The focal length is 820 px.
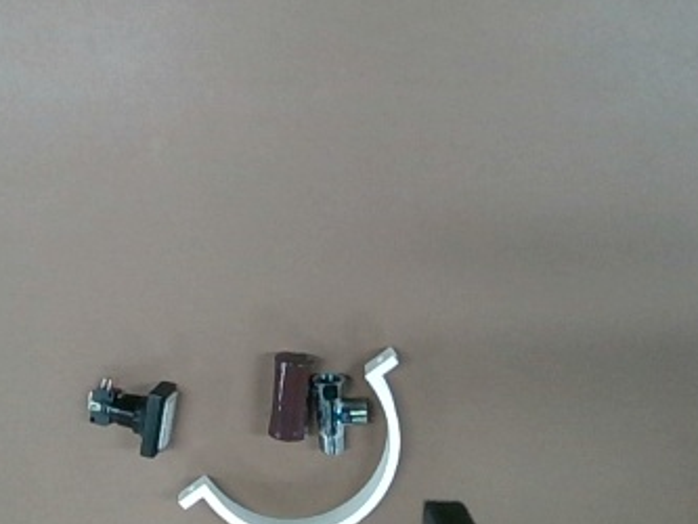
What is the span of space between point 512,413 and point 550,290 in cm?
9.8

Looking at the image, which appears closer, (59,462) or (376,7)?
(376,7)

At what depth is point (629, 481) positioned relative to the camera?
25.73 inches

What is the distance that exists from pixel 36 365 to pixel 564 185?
417mm

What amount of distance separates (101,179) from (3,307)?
0.126 m

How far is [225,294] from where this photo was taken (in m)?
0.605

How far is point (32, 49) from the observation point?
1.844ft

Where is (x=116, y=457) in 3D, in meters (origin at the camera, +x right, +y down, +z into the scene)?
(-0.182, 0.153, 0.620)

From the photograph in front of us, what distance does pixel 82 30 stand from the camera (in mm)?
563

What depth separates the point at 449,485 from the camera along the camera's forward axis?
2.112 feet

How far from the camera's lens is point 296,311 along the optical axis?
2.006 ft

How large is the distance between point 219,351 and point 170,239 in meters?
0.092

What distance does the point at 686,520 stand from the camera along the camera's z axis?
663 mm

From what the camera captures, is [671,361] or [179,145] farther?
[671,361]

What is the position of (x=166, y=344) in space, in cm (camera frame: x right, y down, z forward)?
(-13.9, 6.3, 60.8)

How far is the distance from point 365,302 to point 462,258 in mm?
77

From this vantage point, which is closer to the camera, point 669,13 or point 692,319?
point 669,13

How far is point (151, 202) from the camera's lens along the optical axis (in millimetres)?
589

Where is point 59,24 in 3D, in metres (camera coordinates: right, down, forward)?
(-0.209, -0.173, 0.561)

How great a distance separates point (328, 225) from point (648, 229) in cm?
23.1

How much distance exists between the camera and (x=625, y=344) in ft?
2.083
